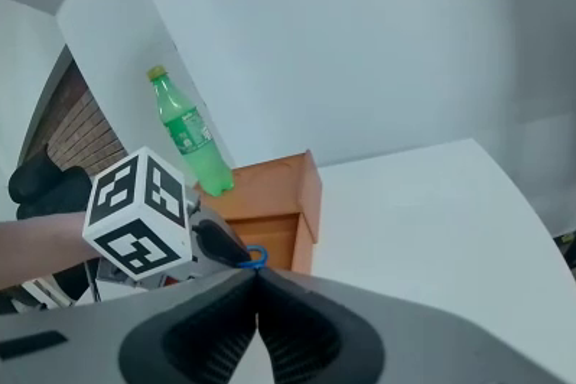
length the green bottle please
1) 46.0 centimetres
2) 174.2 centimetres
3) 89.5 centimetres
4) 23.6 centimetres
4
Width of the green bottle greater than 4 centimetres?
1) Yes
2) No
1
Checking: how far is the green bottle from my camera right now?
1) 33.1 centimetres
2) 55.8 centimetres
1
